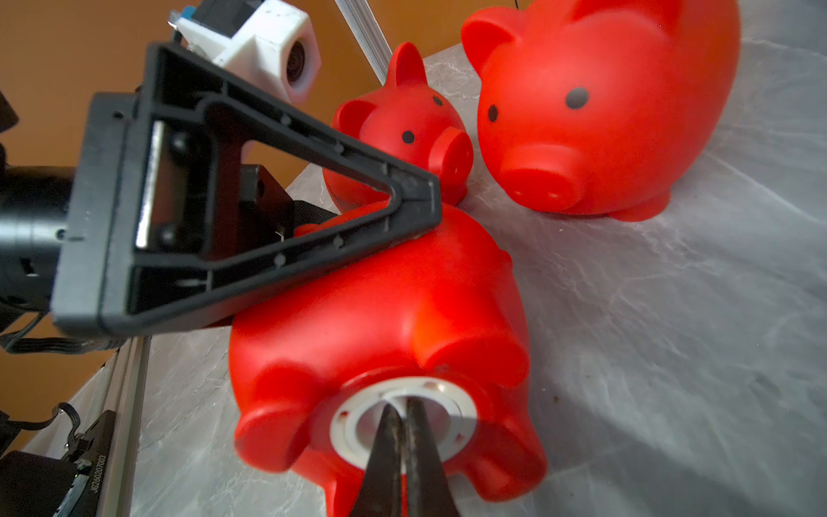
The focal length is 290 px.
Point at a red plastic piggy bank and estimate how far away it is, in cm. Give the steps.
Location: (409, 324)
Edges: (233, 386), (527, 345)
Size in the image = √((527 − 233)² + (386 − 345)²) = 297 px
Real size ≈ 8.4 cm
Distance from the camera = focal length × real size ÷ size in the image = 290 × 8.4 ÷ 297 = 8.2 cm
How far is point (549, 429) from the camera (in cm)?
11.8
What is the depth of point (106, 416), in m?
0.35
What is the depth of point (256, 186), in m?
0.13
